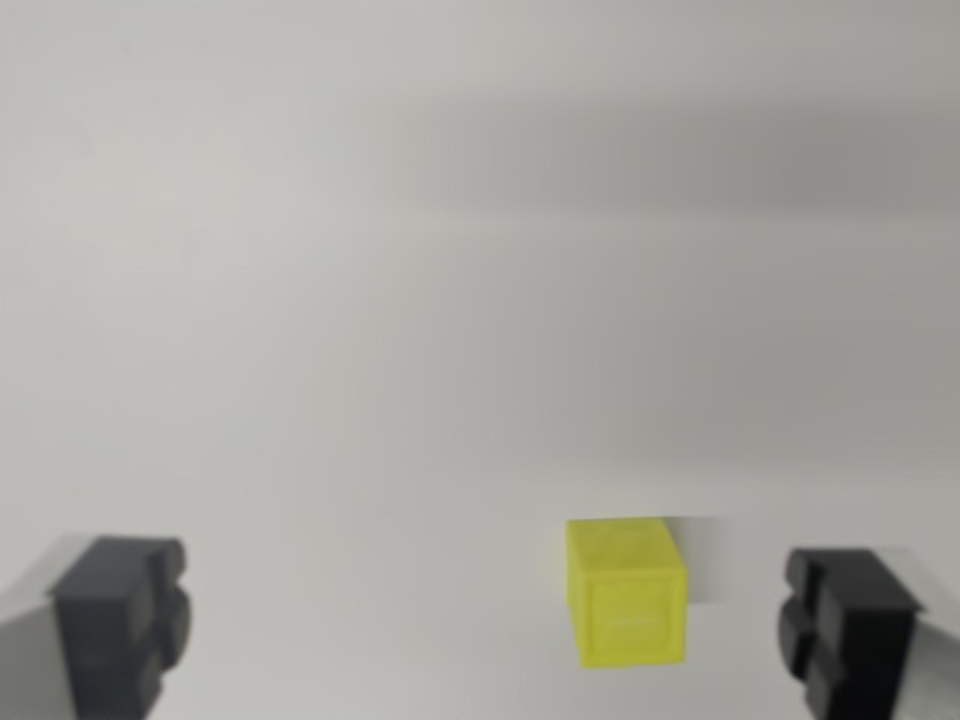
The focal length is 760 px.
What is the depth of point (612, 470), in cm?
42.1
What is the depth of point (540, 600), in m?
0.44
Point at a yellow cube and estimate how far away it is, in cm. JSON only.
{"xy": [627, 590], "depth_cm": 38.2}
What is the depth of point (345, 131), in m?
0.37
